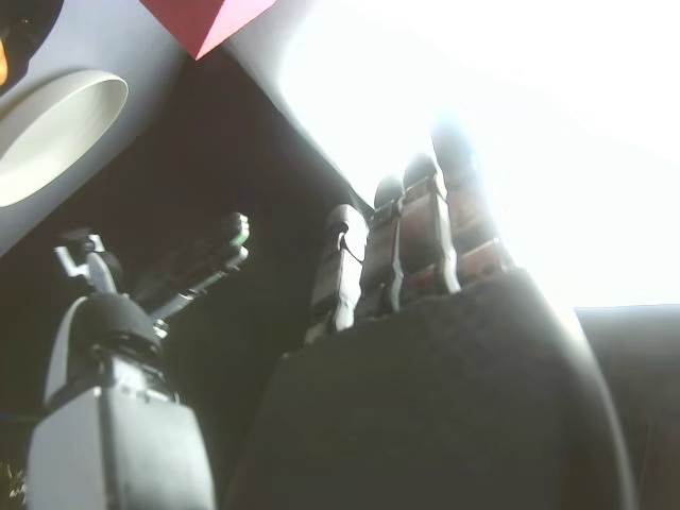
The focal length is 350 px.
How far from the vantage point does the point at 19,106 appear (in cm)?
29.4

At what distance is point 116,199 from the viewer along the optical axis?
72.0cm

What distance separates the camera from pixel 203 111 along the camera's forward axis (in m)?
0.722
